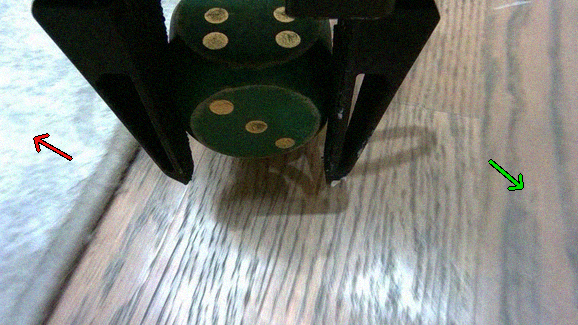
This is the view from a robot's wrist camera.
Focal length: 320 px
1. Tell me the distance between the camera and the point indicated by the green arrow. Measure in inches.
5.9 inches
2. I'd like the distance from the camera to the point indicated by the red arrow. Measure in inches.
6.5 inches
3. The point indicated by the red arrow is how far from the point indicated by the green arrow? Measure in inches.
9.6 inches
